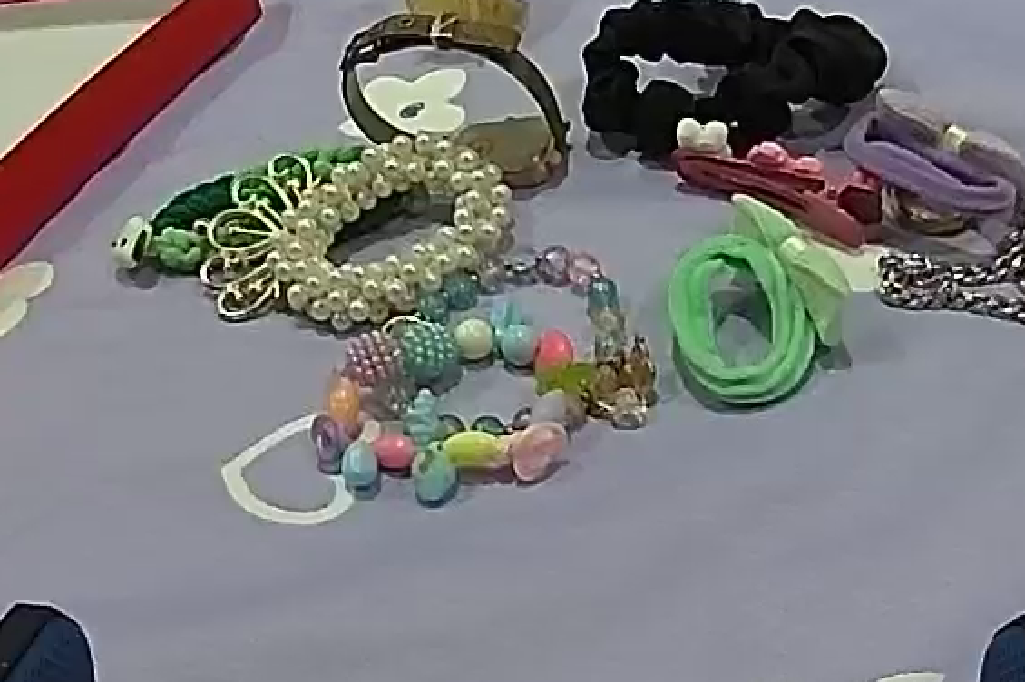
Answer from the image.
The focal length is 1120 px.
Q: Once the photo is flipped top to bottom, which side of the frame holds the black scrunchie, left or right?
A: right
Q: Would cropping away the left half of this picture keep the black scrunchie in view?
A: yes
